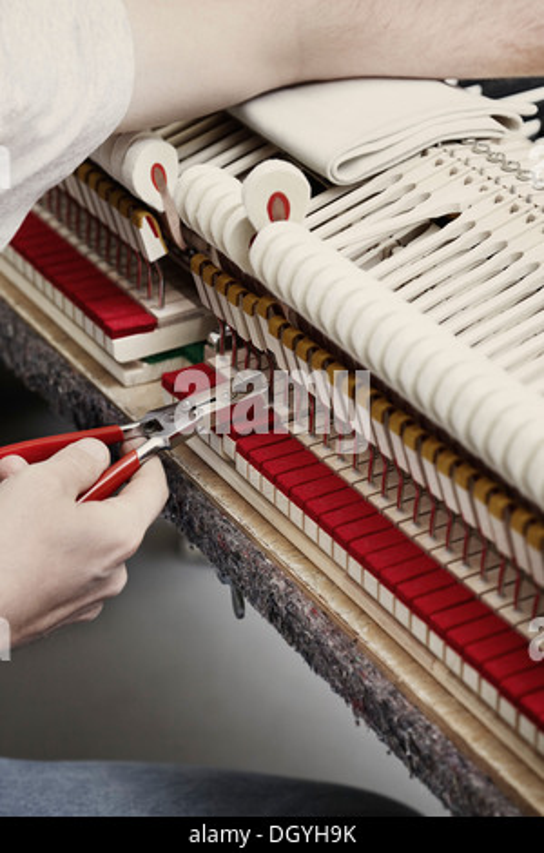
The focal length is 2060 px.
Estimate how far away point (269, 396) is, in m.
1.572
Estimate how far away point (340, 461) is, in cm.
150.9
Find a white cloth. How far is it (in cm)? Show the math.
Location: (374, 124)
Edges: (236, 117), (534, 109)
Span in the image = √((534 - 236)² + (117 - 109)²) = 298 px
Actual span ≈ 23.0 cm
Depth = focal length × actual span / span in the image = 2060 × 23.0 / 298 = 159.0 cm
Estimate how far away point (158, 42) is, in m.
1.613
